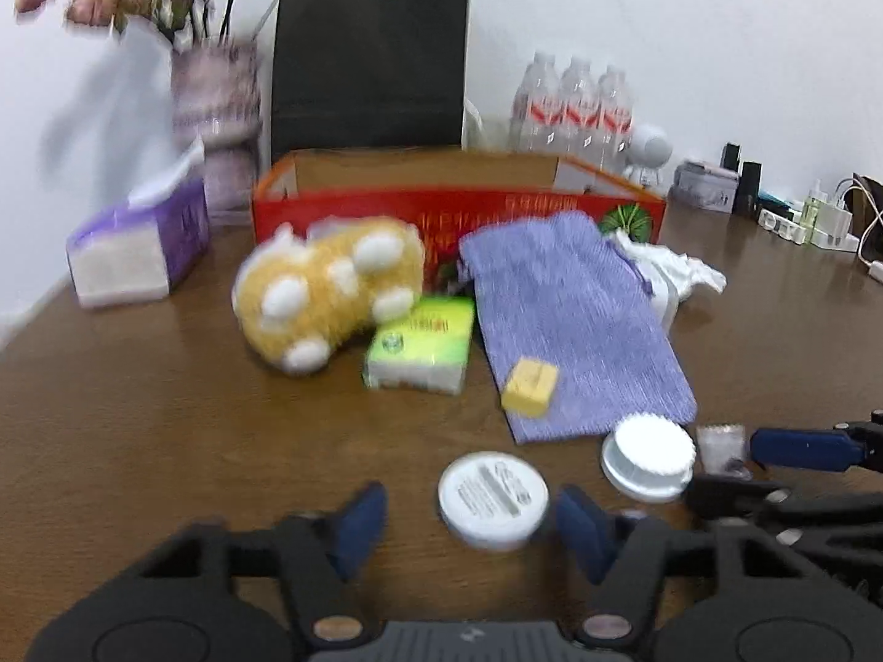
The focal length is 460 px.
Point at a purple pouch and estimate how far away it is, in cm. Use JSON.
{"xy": [561, 300], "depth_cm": 24.9}
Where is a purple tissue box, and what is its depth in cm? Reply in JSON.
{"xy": [133, 253], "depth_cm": 28.2}
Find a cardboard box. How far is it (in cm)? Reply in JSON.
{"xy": [448, 192], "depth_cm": 30.4}
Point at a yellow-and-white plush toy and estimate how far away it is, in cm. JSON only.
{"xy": [301, 297], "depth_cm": 20.6}
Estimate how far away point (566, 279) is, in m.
0.251
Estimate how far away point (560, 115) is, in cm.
62.2
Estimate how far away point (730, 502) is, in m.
0.155
